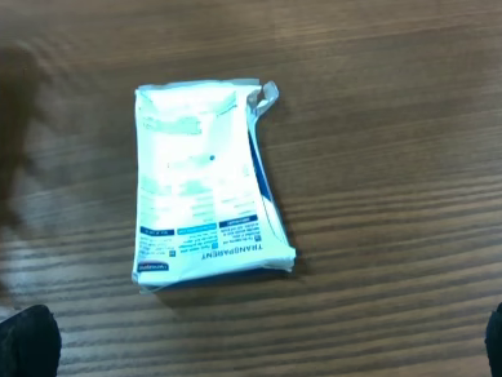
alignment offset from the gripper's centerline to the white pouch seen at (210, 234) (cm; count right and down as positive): -3.1, 4.2
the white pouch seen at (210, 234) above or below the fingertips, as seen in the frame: above
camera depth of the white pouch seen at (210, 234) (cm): 20.6
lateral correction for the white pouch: left
